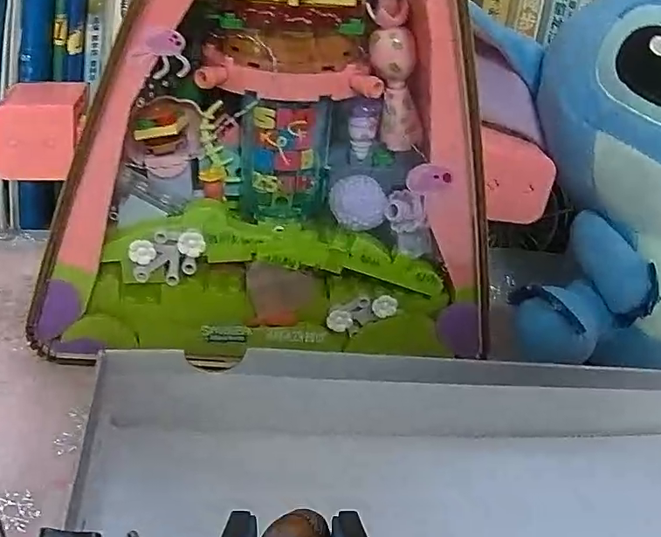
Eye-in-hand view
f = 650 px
I'd like the distance from the camera to the surface at (x=411, y=449). [centimetres] Answer: 22.5 cm
Quick one: depth of the surface at (x=657, y=465), in centimetres? Answer: 23.9 cm
The surface at (x=657, y=465) from the surface at (x=90, y=366), distance, in centimetres? Answer: 23.4 cm
How far apart, point to point, are the surface at (x=189, y=366) and the surface at (x=402, y=202), in centimetres? Answer: 9.4 cm
How far off is the surface at (x=198, y=44) from the surface at (x=429, y=208), in centimetres? Answer: 9.9 cm
I'd like the distance from the camera to the surface at (x=189, y=366). [centimetres] Answer: 20.6 cm
What's the z-distance of the surface at (x=90, y=366) from the camera, in centimetres? Answer: 23.7 cm
Give me the range from the camera to the surface at (x=429, y=208). [centimetres] Answer: 23.4 cm
